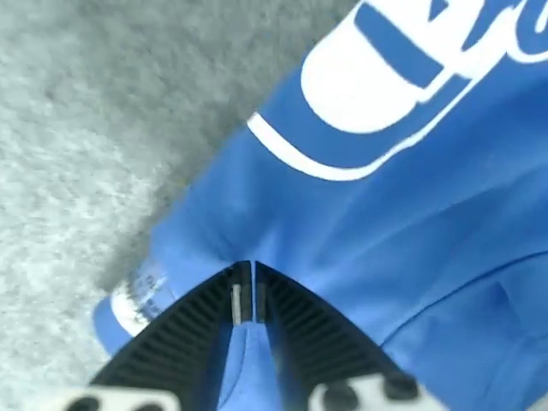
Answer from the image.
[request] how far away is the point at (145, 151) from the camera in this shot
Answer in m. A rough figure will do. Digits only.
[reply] 0.13
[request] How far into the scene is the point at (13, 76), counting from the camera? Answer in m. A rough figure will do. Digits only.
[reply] 0.12
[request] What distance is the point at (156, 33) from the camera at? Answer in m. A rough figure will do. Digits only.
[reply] 0.11
